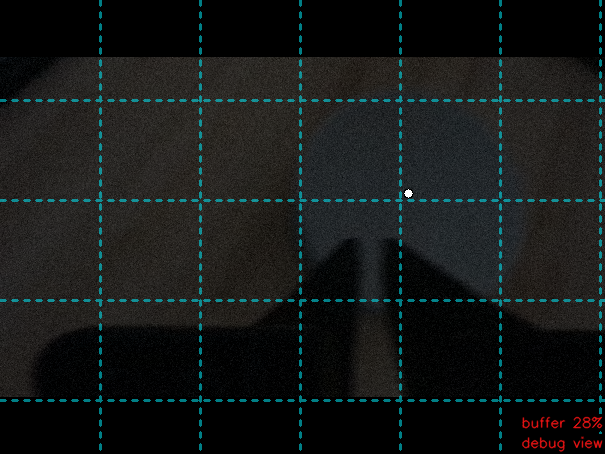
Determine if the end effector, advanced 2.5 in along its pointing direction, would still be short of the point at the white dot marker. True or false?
true
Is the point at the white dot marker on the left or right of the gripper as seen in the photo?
right
